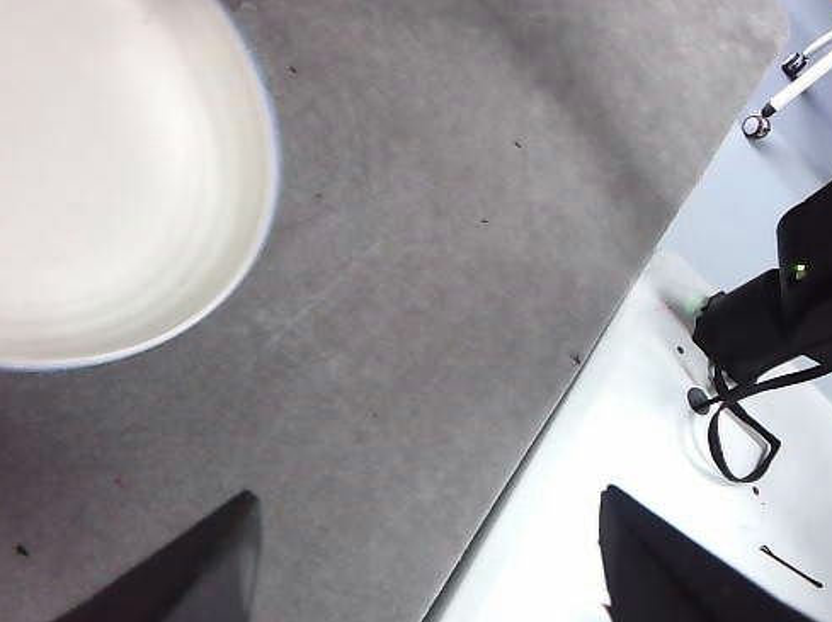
I need to center on the white plate at 77,133. Shift left or right? Answer: Left.
In the direction the gripper is pointing, how far off is the white plate at 77,133? Answer: 21.4 cm.
